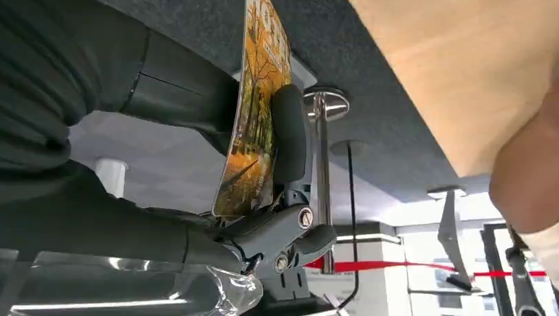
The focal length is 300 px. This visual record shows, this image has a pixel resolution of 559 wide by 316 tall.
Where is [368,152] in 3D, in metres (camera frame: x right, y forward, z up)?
(0.688, 2.301, 0.045)

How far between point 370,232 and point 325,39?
4312 millimetres

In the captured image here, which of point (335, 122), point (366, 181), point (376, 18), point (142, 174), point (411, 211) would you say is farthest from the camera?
point (411, 211)

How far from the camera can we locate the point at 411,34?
21.1cm

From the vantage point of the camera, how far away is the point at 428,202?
3.86 metres

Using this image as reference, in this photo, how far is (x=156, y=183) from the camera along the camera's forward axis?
2.57m

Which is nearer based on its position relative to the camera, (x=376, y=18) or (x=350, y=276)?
(x=376, y=18)

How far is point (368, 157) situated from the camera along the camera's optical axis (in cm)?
241.9

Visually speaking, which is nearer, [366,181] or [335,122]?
[335,122]

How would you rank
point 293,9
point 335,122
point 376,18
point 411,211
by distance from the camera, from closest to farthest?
point 376,18 → point 293,9 → point 335,122 → point 411,211

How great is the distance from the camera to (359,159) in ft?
8.00

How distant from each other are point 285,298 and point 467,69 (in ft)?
2.97

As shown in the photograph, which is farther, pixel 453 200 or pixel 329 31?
pixel 453 200

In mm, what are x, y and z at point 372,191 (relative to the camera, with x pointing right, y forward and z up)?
(1037, 3335, -373)

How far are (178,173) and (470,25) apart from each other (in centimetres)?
239.0

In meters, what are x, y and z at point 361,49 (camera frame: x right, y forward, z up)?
(0.351, 1.281, 0.468)

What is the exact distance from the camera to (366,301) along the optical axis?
462.7cm

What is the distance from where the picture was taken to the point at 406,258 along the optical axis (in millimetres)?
5336

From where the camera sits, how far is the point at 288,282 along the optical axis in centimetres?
101.0

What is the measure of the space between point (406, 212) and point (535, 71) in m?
4.52

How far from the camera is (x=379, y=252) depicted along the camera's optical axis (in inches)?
191.56

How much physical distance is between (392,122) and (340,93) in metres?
0.52

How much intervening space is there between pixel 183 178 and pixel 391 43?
8.000 ft
